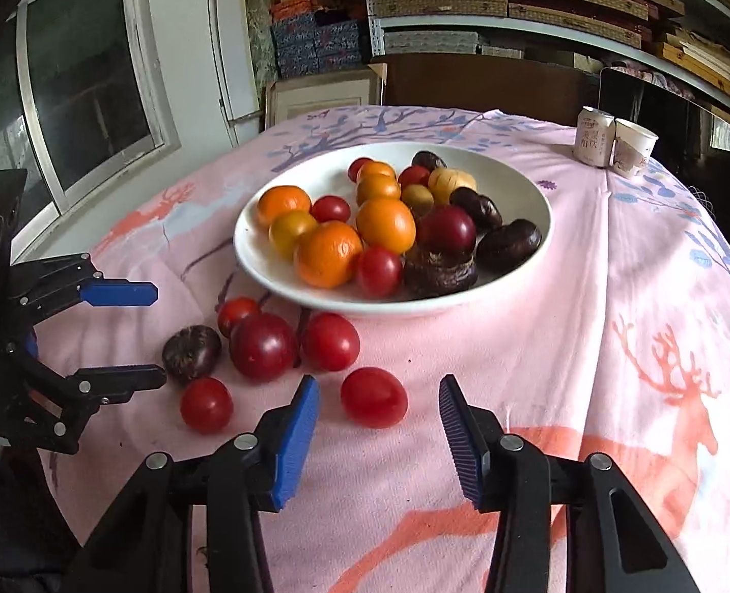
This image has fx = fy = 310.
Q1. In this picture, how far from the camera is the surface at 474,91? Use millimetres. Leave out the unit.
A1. 978

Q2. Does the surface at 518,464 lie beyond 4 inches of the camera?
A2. No

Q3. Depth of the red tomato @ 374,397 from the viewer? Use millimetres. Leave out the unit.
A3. 130

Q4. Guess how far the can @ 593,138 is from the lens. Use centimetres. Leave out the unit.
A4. 33.0

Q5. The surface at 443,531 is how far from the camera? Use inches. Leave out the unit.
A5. 3.9

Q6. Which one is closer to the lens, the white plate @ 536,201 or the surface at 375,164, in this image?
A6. white plate @ 536,201

